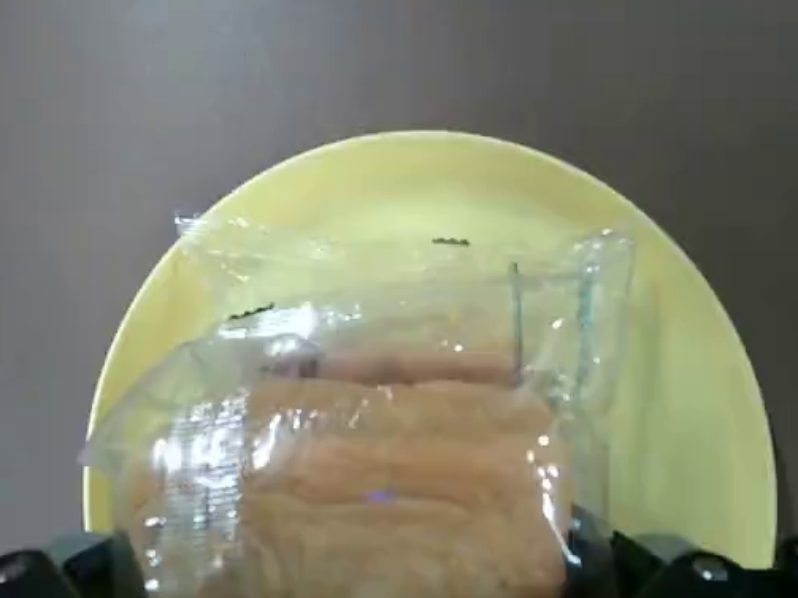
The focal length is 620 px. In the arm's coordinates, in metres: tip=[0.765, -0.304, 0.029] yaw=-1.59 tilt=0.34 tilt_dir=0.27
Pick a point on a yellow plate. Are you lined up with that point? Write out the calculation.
Yellow plate: pixel (692, 465)
Where the gripper would land: (392, 458)
Gap right in the picture ≈ 0.078 m
Gap up in the picture ≈ -0.004 m
Picture right, in the arm's axes = (cos(yaw), sin(yaw)) = (cos(-1.59), sin(-1.59)) = (-0.019, -1.000)
Picture up, in the arm's axes = (-sin(yaw), cos(yaw)) = (1.000, -0.019)
Move = gap right × picture right + gap up × picture up = 0.078 × (-0.019, -1.000) + (-0.004) × (1.000, -0.019) = (-0.005, -0.078) m
New position = tip + move = (0.765, -0.304) + (-0.005, -0.078) = (0.760, -0.382) m
Length of the move = √((-0.005)² + (-0.078)²) = 0.078 m
Lined up (within 0.02 m)? 0.078 ≥ 0.02, so no
